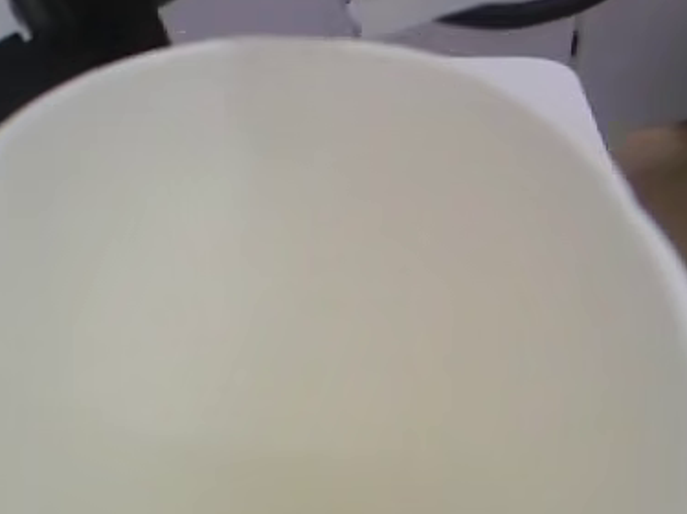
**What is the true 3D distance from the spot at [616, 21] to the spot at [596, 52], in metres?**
0.07 m.

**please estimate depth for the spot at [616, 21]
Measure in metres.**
1.76 m.

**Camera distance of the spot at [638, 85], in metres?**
1.88 m.

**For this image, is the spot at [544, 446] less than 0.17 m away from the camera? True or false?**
True.

